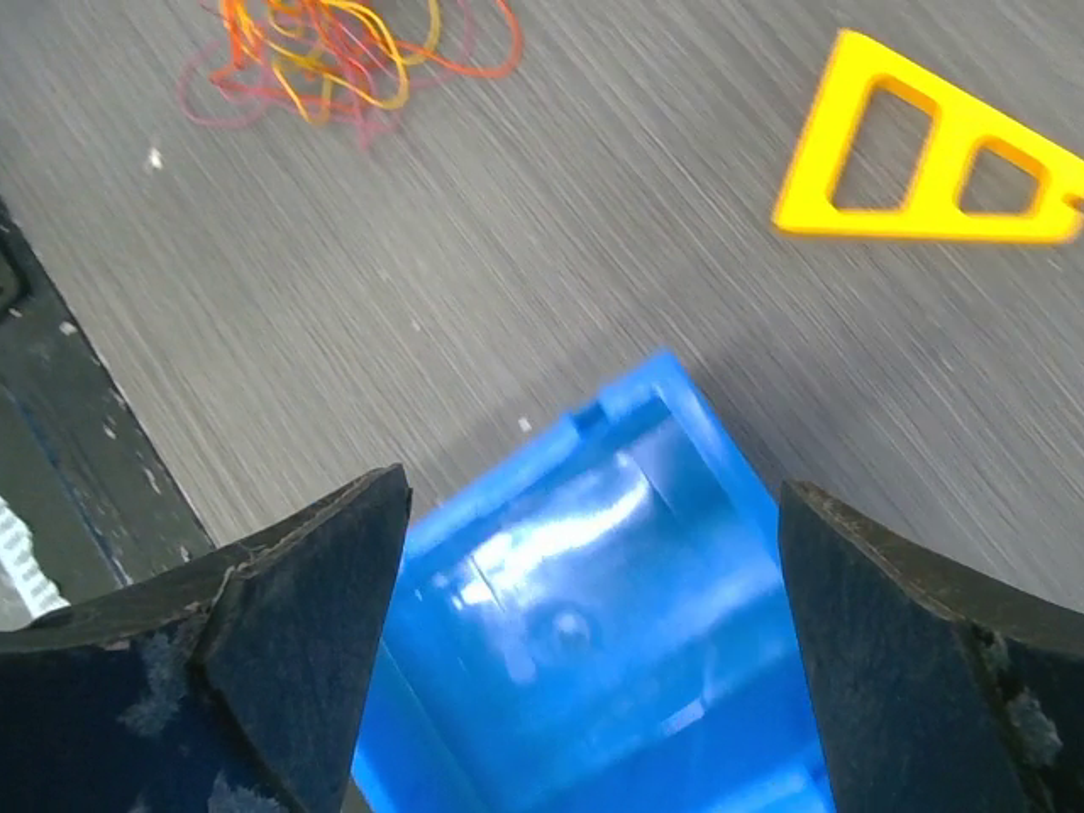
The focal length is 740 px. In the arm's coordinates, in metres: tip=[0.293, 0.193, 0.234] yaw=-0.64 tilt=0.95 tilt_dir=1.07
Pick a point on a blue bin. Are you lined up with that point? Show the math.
Blue bin: at (586, 685)
Where the gripper would land if it went straight down: (677, 469)
Offset right in the image: about -0.045 m
Offset up in the image: about -0.110 m
Image right, in the arm's axes = (cos(yaw), sin(yaw)) = (cos(-0.64), sin(-0.64)) = (0.802, -0.597)
Image up, in the arm's axes = (-sin(yaw), cos(yaw)) = (0.597, 0.802)
Move = offset right * image right + offset up * image up = -0.045 * (0.802, -0.597) + (-0.110) * (0.597, 0.802) = (-0.102, -0.061) m
Target = tip + move = (0.293, 0.193) + (-0.102, -0.061) = (0.191, 0.132) m
Length of the move = sqrt((-0.102)^2 + (-0.061)^2) = 0.119 m
Lined up (within 0.02 m)? 0.119 >= 0.02, so no
